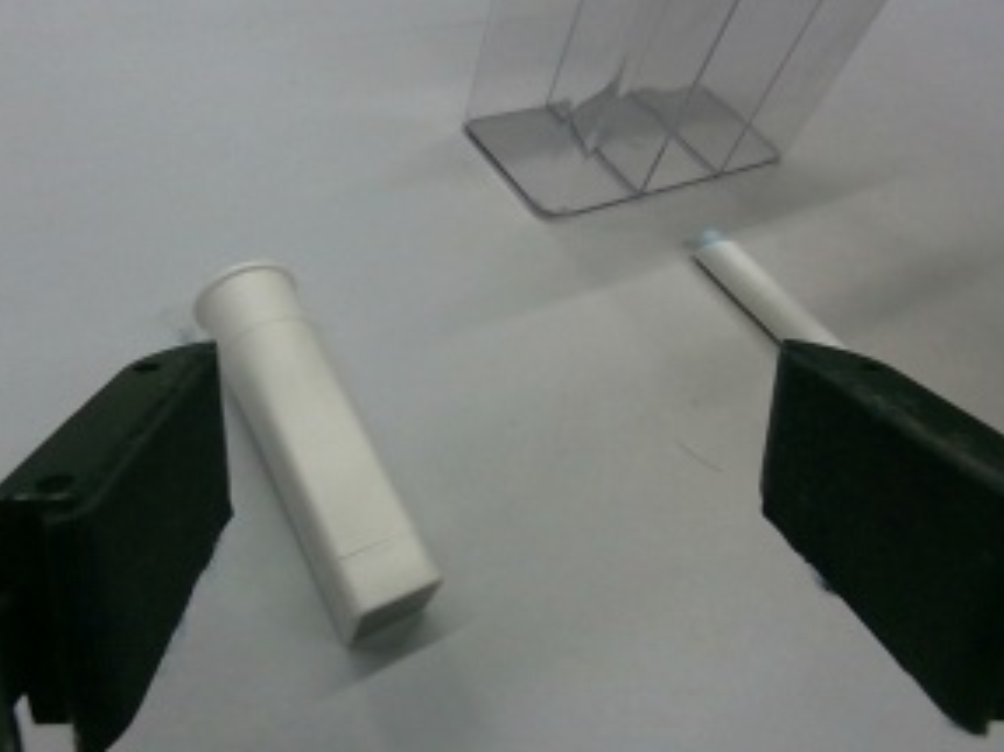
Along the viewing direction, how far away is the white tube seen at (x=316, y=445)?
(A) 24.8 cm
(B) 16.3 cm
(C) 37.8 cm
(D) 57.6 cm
B
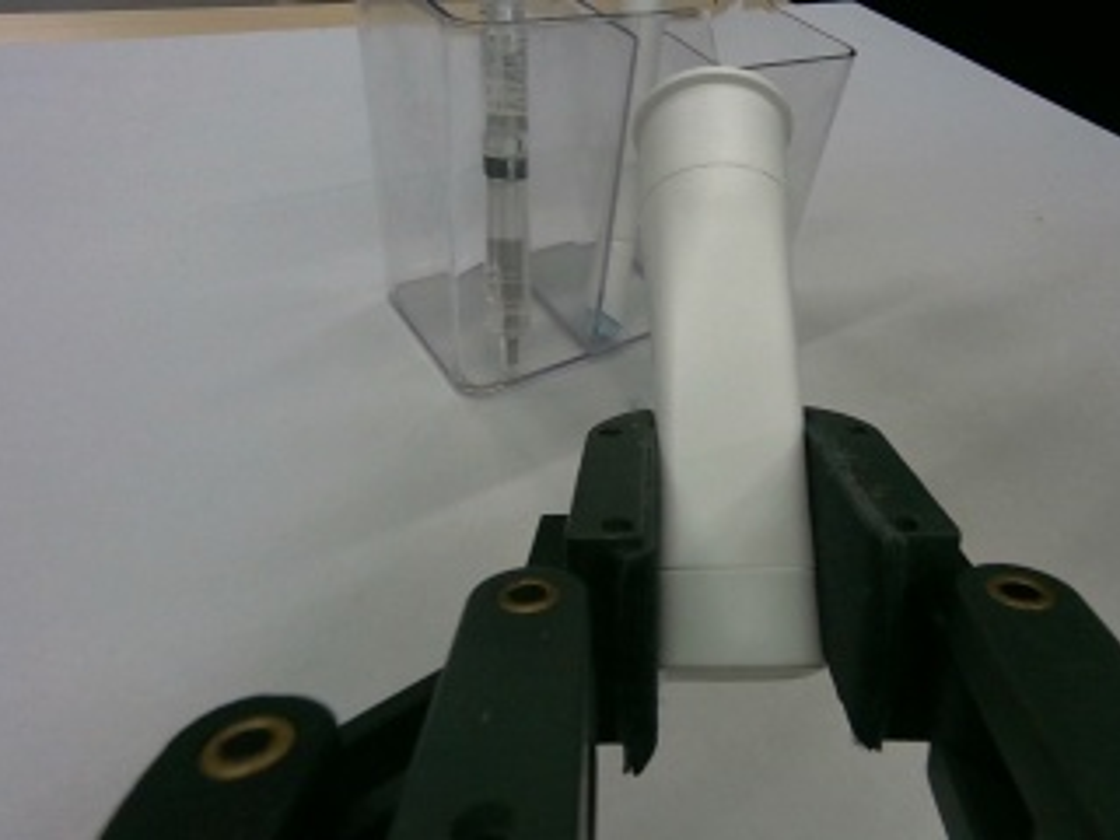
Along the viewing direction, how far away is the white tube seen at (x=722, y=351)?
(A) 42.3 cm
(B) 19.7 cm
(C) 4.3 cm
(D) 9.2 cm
D
